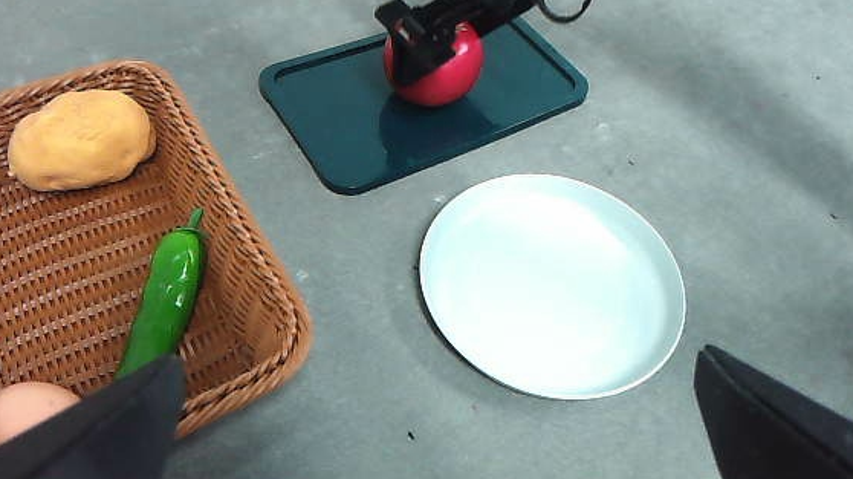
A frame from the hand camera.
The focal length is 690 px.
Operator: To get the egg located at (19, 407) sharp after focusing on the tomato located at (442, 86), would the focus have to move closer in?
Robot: Yes
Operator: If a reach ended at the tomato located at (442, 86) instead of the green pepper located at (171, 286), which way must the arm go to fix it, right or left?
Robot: Left
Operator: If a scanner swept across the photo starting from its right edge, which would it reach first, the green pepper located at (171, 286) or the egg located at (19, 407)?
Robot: The green pepper
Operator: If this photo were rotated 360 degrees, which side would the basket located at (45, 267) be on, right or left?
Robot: Left
